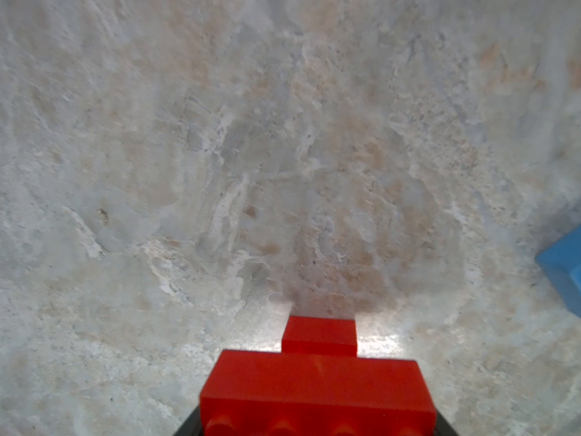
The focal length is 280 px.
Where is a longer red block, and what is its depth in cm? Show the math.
Pixel: (365, 432)
Edges: (202, 418), (431, 434)
Span in pixels = √((431 − 202)² + (434 − 418)²) = 230 px
Physical span ≈ 5.5 cm
Distance from the camera = focal length × physical span / span in pixels = 280 × 5.5 / 230 = 6.7 cm
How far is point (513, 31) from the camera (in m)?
0.10
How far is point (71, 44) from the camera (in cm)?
11.2
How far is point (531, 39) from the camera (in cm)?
9.9
